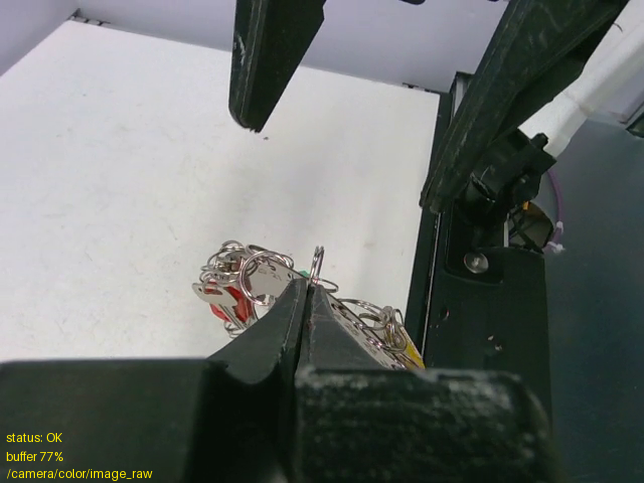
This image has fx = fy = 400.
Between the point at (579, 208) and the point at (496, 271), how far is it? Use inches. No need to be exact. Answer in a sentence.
In the real scene, the point at (496, 271) and the point at (579, 208) are separated by 7 in, point to point.
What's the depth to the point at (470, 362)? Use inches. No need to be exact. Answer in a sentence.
From the look of it, the point at (470, 362) is 17 in from the camera.
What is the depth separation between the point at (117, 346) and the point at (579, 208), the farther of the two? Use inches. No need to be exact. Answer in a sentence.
The depth gap between the point at (117, 346) and the farther point at (579, 208) is 5 in.
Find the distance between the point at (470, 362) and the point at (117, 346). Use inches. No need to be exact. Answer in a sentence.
As the crow flies, the point at (470, 362) to the point at (117, 346) is 15 in.
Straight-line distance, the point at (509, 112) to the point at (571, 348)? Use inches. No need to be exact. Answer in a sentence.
The estimated distance from the point at (571, 348) to the point at (509, 112) is 17 in.
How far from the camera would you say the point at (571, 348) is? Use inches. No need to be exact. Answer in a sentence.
The estimated depth of the point at (571, 348) from the camera is 17 in.
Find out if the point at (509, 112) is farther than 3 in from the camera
Yes
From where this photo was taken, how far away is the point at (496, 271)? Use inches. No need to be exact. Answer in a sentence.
Seen from the camera, the point at (496, 271) lies at a depth of 19 in.
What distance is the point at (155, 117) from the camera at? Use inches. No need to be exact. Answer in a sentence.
Looking through the camera, the point at (155, 117) is about 24 in away.
